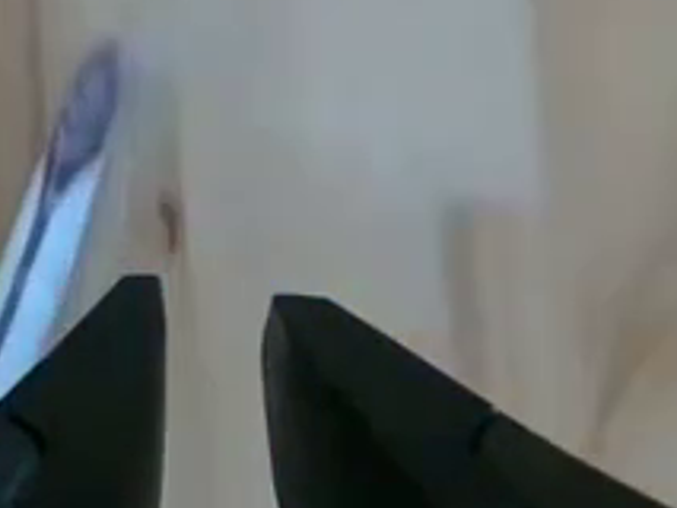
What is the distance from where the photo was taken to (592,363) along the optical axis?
8.48 inches

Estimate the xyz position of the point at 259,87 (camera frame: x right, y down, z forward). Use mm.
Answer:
(-16, -32, 201)

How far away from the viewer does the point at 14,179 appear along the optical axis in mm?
194

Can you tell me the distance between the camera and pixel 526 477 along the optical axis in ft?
0.231

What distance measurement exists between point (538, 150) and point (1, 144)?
0.104 metres

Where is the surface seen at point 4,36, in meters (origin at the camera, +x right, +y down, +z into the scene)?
(-0.065, -0.042, 0.192)

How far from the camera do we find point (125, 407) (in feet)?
0.245

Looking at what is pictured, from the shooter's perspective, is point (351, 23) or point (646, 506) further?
point (351, 23)

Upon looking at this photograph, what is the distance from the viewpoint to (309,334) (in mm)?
92

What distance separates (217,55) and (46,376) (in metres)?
0.131

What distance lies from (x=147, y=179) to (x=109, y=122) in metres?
0.013

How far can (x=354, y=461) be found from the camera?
0.265 ft

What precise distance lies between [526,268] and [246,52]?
68 millimetres

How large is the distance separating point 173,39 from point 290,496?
122 millimetres

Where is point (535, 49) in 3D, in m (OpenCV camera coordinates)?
(0.037, -0.040, 0.210)

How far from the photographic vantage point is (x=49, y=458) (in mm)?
66

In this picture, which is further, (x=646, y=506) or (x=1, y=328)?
(x=1, y=328)

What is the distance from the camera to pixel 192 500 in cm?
20.4

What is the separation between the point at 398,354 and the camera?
0.090 m
